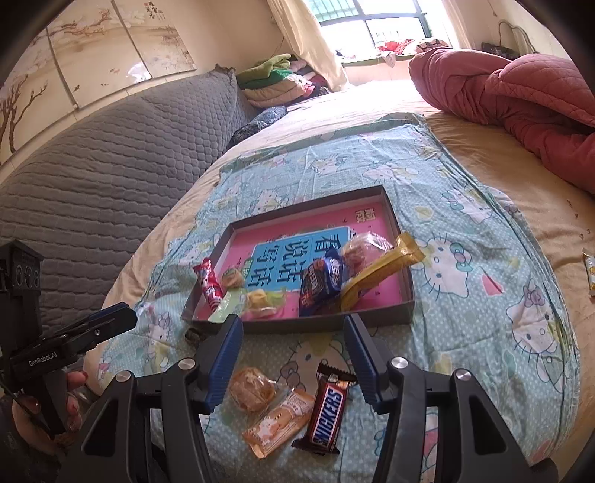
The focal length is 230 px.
(1) Check whether the distance from the camera to the surface at [272, 168] exceeds 340 millimetres.
Solution: Yep.
(2) Which is nearest the camera out of the surface at [437, 397] and the surface at [317, 253]?
Solution: The surface at [437, 397].
(3) Next: depth of the surface at [332, 206] minus depth of the surface at [271, 430]. (Unit: millimetres)
Solution: About 221 millimetres.
(4) Give me the range from the camera to the surface at [180, 169]. (Unit: millimetres)
Solution: About 873 millimetres.
(5) depth of the surface at [242, 361]
(Unit: millimetres)
Solution: About 253 millimetres.
(6) Measure how far the surface at [437, 397] and the surface at [242, 361] are from each other. (Unit: millimetres)
Solution: About 236 millimetres.
(7) Next, the distance between the surface at [272, 168] and the surface at [180, 169]. (Unit: millimetres)
Solution: About 519 millimetres.
(8) The surface at [332, 206] and the surface at [271, 430]: distance, in millimetres?
Solution: About 342 millimetres.
